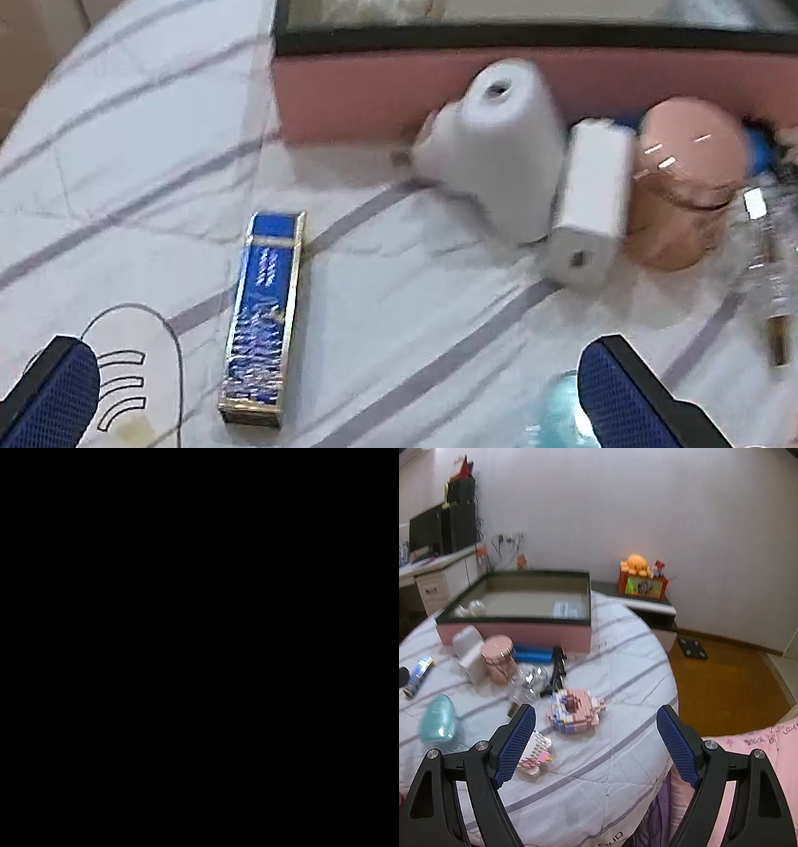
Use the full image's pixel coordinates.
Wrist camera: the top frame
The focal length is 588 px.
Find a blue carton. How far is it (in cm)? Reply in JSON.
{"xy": [264, 323], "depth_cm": 18.6}
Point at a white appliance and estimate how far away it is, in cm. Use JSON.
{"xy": [505, 142], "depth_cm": 19.5}
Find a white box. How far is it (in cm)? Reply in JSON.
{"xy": [586, 208], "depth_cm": 18.2}
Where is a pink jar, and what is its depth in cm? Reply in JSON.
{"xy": [685, 180], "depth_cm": 17.1}
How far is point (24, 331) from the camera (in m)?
0.198
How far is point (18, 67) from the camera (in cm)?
111.0
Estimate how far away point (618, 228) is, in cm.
17.6
